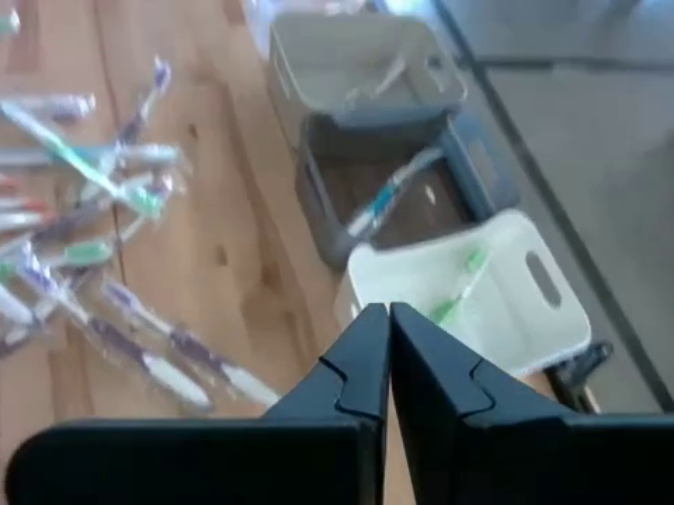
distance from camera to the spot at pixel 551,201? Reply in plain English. It's roughly 175.5 cm from the lens.
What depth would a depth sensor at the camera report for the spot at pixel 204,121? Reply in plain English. Somewhere near 48.1 cm.
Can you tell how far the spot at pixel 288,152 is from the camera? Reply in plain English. The camera is 49.0 cm from the spot at pixel 288,152.
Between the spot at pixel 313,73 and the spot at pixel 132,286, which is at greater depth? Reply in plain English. Looks like the spot at pixel 313,73.
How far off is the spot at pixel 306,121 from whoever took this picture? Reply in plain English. It's about 41.8 cm away.
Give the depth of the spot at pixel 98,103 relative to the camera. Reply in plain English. 45.7 cm from the camera.
